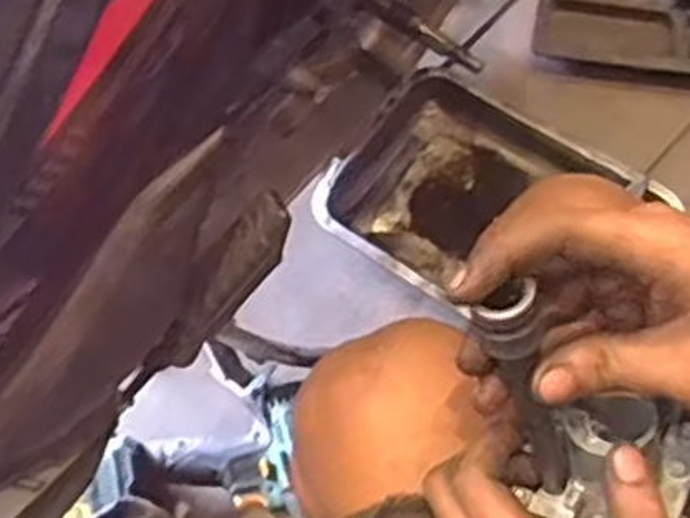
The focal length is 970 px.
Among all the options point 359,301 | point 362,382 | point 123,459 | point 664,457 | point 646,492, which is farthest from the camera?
point 359,301

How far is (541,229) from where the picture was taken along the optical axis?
1.088ft

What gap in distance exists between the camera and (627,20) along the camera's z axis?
1048 mm

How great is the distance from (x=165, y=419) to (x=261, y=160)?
0.279 meters

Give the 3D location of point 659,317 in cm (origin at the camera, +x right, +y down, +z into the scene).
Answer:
(11.4, 2.1, 34.4)

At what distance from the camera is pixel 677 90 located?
1.025m

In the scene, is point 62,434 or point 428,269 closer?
point 62,434

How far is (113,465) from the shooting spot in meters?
0.853

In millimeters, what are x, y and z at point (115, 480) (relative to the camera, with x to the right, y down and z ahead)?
(-198, 191, 850)

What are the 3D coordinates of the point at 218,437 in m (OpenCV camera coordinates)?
(-0.114, 0.161, 0.885)

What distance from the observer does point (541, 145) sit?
991mm

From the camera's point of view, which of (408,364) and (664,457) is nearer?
(664,457)

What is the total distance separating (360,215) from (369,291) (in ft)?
0.298

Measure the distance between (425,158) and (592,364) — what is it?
0.686 meters

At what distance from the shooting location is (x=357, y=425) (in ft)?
1.523

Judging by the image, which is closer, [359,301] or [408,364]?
[408,364]

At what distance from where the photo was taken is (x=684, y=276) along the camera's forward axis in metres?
0.329

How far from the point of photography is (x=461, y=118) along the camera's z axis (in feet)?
3.333

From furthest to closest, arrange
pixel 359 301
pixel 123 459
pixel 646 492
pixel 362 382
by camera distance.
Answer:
pixel 359 301
pixel 123 459
pixel 362 382
pixel 646 492

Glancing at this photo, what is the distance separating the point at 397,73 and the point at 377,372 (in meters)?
0.402

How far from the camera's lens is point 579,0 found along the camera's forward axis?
1.069 metres

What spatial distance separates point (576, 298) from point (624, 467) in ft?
0.225

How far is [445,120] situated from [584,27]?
191mm
